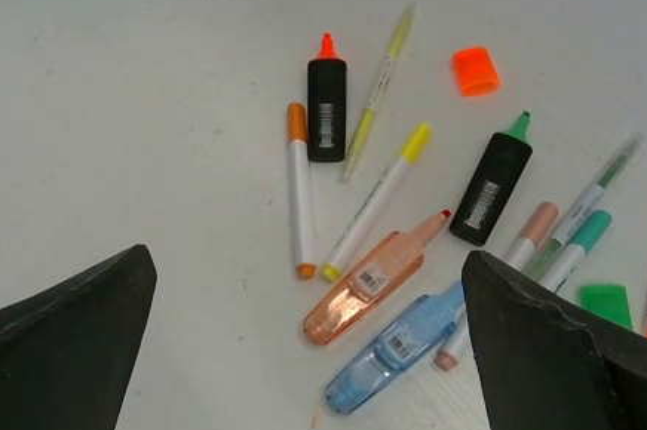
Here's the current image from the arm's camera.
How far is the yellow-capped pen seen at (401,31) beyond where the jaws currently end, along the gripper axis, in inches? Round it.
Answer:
11 in
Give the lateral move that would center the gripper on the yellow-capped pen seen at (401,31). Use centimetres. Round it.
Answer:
right 6 cm
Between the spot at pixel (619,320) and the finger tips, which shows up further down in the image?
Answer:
the spot at pixel (619,320)
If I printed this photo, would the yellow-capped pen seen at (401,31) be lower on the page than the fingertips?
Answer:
no
